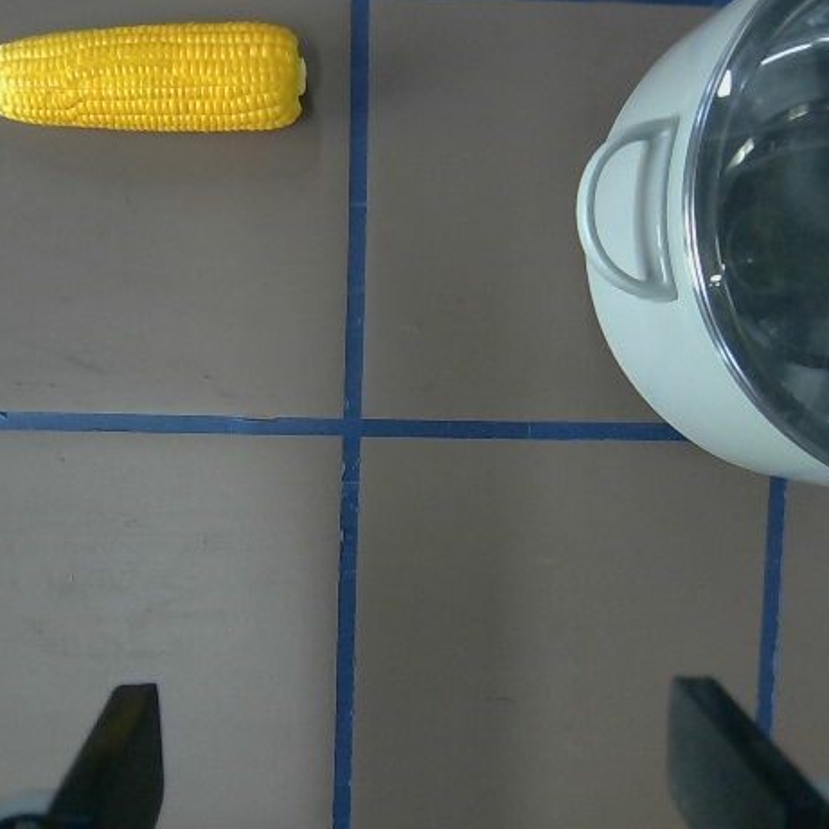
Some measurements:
Is the Euclidean distance from the gripper fingertips to the corn at most 60 centimeters?
Yes.
which way to slide the lid so it lines up with the gripper, left or right in the photo?
Left.
In which vertical direction within the image would the gripper move away from the lid?
Down.
